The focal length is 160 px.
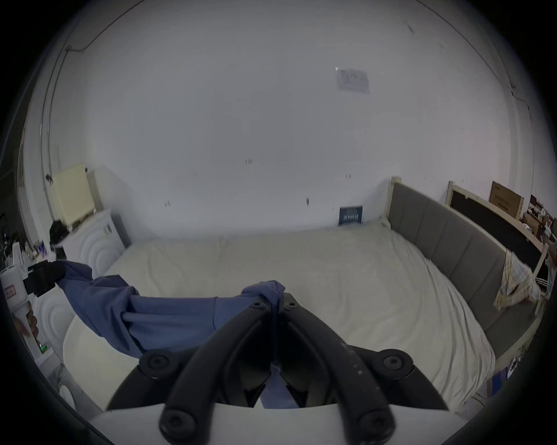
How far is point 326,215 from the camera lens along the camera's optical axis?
1.069m

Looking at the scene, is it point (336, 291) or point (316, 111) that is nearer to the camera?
point (336, 291)

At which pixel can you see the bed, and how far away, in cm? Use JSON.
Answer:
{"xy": [301, 271], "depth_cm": 70.0}

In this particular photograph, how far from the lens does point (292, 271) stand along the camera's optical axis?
0.704 meters

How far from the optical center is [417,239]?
681mm

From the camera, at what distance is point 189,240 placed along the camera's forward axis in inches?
39.53

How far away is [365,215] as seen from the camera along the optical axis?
3.532 feet

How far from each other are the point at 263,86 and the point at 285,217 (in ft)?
2.679

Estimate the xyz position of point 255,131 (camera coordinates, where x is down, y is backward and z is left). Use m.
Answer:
(-0.518, -0.829, 0.130)

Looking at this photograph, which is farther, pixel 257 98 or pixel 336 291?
pixel 257 98

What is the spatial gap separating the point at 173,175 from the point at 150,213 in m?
0.400

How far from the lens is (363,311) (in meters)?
0.469

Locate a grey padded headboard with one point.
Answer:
(446,237)

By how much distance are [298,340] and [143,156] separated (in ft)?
4.362

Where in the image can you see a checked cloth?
(512, 283)

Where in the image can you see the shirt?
[168, 319]

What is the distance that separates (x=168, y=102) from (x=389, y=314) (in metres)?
1.544

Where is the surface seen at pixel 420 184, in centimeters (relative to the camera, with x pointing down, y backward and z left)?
(-30.8, -96.6, -112.9)

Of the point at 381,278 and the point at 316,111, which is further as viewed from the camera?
the point at 316,111

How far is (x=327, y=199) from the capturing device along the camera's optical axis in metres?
1.020

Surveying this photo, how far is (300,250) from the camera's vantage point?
84.3 centimetres
